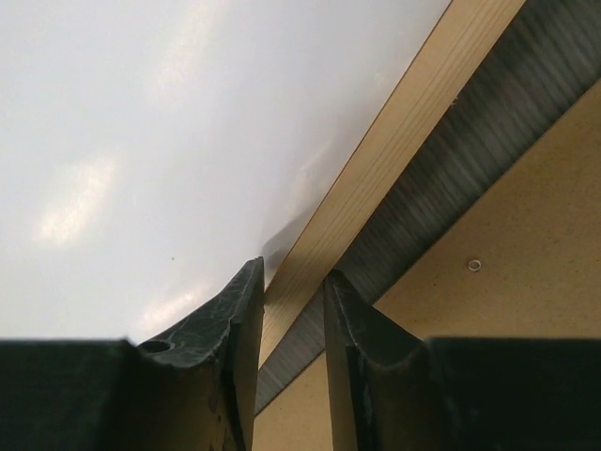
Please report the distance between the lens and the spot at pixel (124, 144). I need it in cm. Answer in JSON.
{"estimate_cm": 16}

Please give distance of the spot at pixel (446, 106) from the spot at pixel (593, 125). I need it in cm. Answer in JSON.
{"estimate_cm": 4}

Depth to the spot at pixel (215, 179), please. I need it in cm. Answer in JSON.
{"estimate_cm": 16}

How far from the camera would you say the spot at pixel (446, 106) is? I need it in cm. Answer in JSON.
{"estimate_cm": 11}

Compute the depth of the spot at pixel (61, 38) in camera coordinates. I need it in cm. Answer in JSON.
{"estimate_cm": 15}

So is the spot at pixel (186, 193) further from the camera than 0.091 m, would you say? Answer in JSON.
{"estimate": true}

